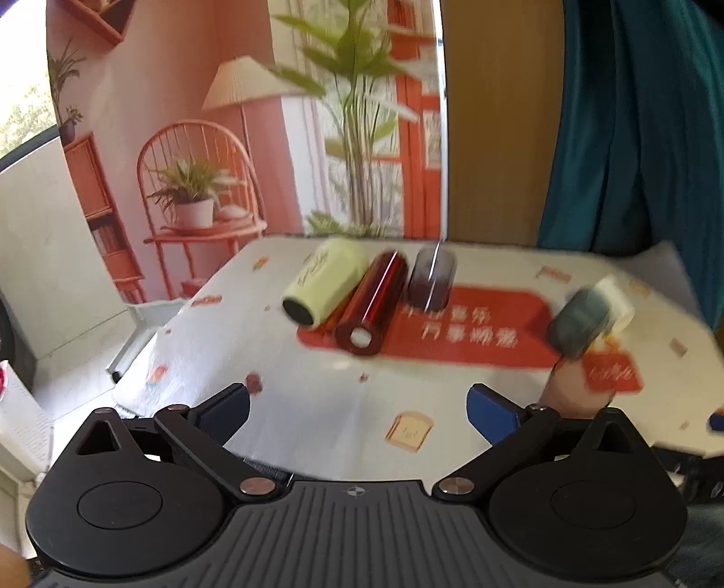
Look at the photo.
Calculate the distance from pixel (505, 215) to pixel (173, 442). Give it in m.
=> 0.772
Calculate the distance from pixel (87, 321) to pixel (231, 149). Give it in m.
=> 1.302
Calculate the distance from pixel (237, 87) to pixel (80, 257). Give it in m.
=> 1.176
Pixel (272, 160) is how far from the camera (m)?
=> 0.809
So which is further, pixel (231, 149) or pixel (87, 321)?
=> pixel (87, 321)
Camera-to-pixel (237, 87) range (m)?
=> 0.677
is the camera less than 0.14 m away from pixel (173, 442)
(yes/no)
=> Yes
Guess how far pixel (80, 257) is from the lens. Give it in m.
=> 1.188
